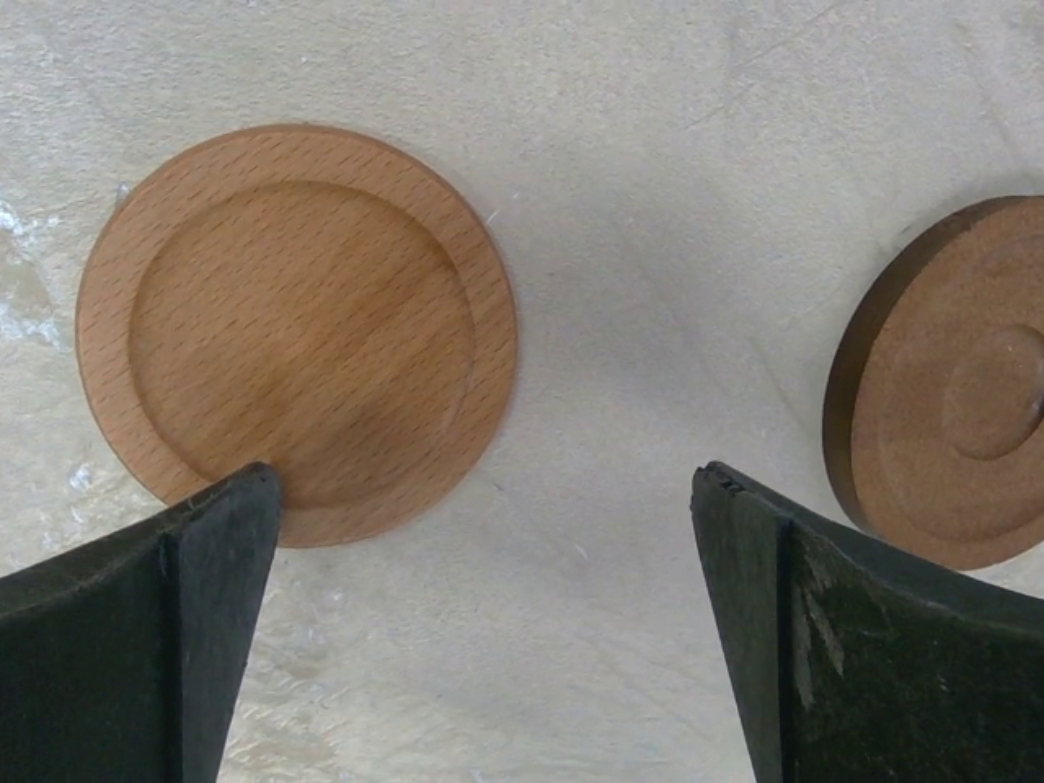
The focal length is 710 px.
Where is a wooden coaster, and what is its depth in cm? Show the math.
Pixel: (297, 314)
Endpoints: (91, 254), (505, 409)
Size in the image = sqrt((505 - 91)**2 + (409 - 254)**2) = 442 px
Actual size ~ 9.2 cm
Depth = focal length * actual size / size in the image = 710 * 9.2 / 442 = 14.8 cm
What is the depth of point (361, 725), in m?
0.185
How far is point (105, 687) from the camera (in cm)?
8.3
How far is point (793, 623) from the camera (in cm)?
10.0
